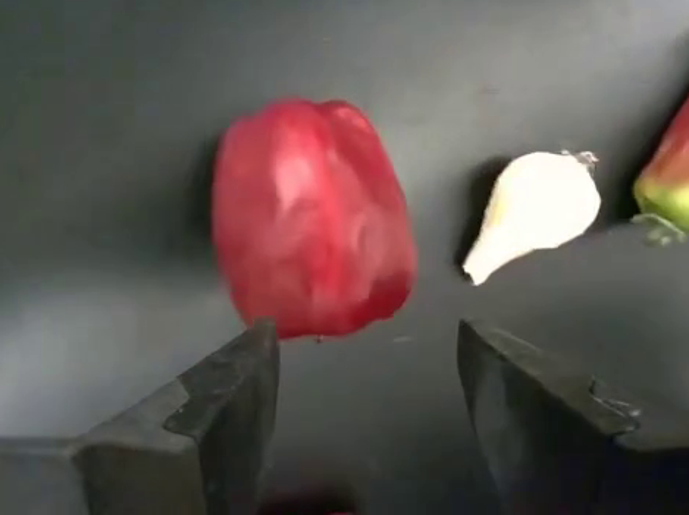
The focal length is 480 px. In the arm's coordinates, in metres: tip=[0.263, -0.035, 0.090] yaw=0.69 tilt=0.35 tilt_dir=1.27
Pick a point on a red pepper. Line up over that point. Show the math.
Red pepper: at (312, 226)
Where the gripper would land: (329, 303)
Offset right in the image: about -0.005 m
Offset up in the image: about 0.022 m
Image right, in the arm's axes = (cos(yaw), sin(yaw)) = (cos(0.69), sin(0.69)) = (0.771, 0.637)
Image up, in the arm's axes = (-sin(yaw), cos(yaw)) = (-0.637, 0.771)
Move = offset right * image right + offset up * image up = -0.005 * (0.771, 0.637) + 0.022 * (-0.637, 0.771) = (-0.018, 0.014) m
Target = tip + move = (0.263, -0.035) + (-0.018, 0.014) = (0.245, -0.021) m
Distance to move = sqrt((-0.018)^2 + 0.014^2) = 0.023 m
Lined up before moving (within 0.02 m)? 0.023 >= 0.02, so no
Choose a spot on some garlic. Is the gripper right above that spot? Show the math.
Garlic: at (544, 206)
Where the gripper would land: (329, 303)
Offset right in the image: about 0.101 m
Offset up in the image: about 0.025 m
Image right, in the arm's axes = (cos(yaw), sin(yaw)) = (cos(0.69), sin(0.69)) = (0.771, 0.637)
Image up, in the arm's axes = (-sin(yaw), cos(yaw)) = (-0.637, 0.771)
Move = offset right * image right + offset up * image up = 0.101 * (0.771, 0.637) + 0.025 * (-0.637, 0.771) = (0.062, 0.084) m
Target = tip + move = (0.263, -0.035) + (0.062, 0.084) = (0.325, 0.049) m
Distance to move = sqrt(0.062^2 + 0.084^2) = 0.104 m
Lined up (within 0.02 m)? 0.104 >= 0.02, so no
